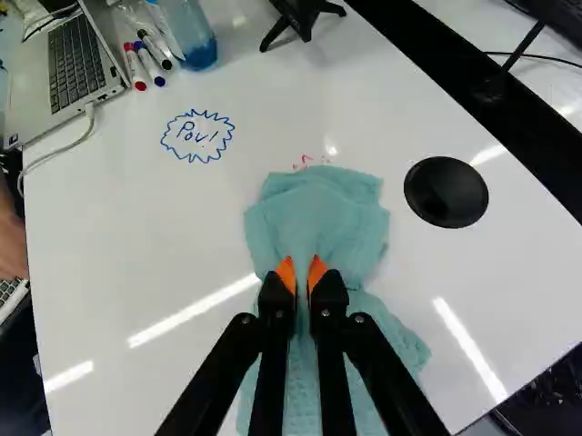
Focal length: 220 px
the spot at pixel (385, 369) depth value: 10 centimetres.
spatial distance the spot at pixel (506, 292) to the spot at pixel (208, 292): 30 centimetres.
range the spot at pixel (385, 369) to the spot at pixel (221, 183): 26 centimetres.
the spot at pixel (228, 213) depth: 27 centimetres.
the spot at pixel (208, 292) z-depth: 24 centimetres.
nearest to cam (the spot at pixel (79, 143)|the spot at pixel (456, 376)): The spot at pixel (456, 376).
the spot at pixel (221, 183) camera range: 28 centimetres.
